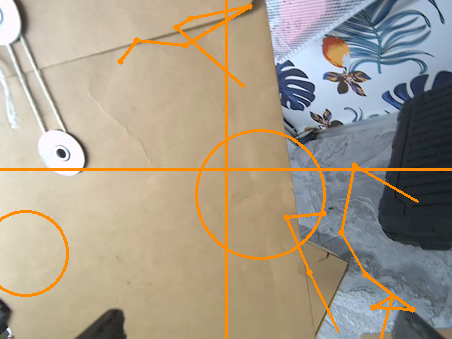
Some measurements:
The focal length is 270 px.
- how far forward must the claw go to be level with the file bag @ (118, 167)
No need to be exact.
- 9 centimeters
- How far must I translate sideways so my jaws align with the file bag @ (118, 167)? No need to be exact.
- Left 9 centimeters
